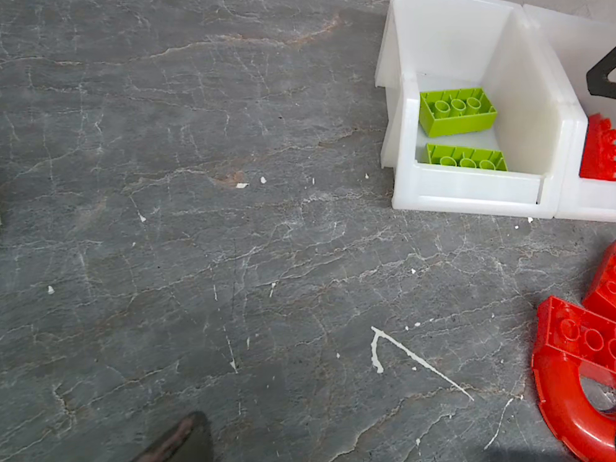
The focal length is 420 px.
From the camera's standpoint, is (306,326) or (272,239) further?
(272,239)

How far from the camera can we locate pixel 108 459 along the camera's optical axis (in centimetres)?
21.8

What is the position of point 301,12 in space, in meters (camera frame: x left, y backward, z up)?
(0.004, -0.413, 0.201)

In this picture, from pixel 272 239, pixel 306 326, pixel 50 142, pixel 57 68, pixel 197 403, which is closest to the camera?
pixel 197 403

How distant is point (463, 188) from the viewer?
0.259 metres

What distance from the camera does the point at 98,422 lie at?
226 millimetres

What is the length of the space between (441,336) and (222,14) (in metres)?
0.327

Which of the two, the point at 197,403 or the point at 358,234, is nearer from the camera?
the point at 197,403

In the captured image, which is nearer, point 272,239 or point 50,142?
point 272,239

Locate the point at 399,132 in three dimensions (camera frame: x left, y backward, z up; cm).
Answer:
(-6.0, -26.1, 6.0)

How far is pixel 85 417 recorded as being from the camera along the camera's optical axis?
0.745ft

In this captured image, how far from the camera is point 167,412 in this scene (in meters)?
0.227

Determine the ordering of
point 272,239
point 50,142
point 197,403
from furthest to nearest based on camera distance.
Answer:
point 50,142, point 272,239, point 197,403

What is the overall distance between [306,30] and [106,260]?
0.839 feet

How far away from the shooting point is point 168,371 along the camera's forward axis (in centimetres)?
23.8

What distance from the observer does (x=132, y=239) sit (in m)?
0.276

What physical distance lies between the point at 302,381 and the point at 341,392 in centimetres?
2.1

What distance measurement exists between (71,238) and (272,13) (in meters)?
0.255

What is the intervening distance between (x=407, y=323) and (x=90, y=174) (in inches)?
8.40

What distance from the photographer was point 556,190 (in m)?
0.255

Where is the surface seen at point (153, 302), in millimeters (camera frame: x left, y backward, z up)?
(78, -256, -35)

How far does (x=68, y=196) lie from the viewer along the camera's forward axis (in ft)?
0.952

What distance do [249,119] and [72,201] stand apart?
0.389 ft
